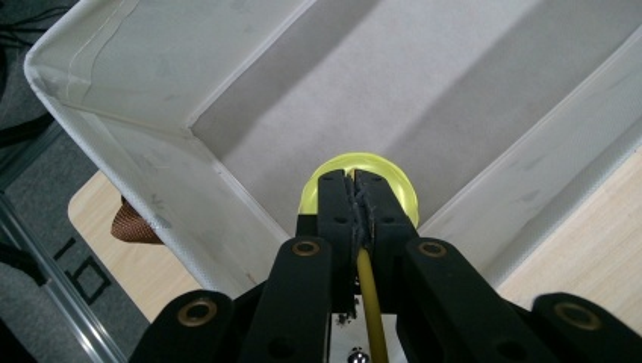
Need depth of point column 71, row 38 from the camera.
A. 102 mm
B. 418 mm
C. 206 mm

C

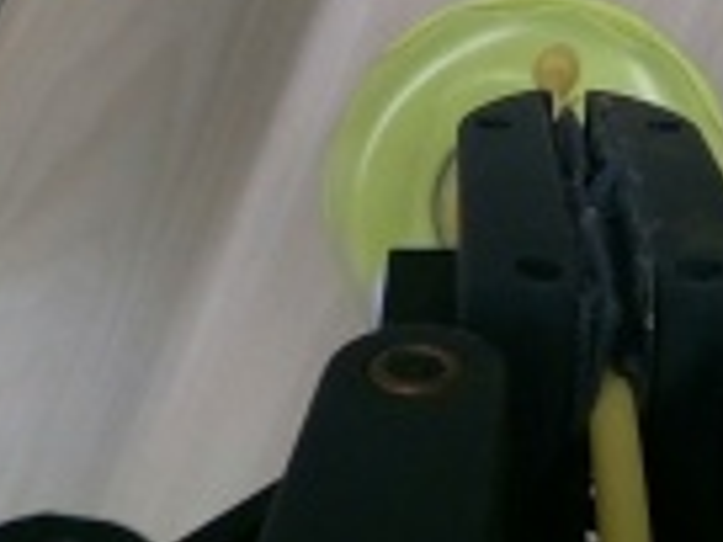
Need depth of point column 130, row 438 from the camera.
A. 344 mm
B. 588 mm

A

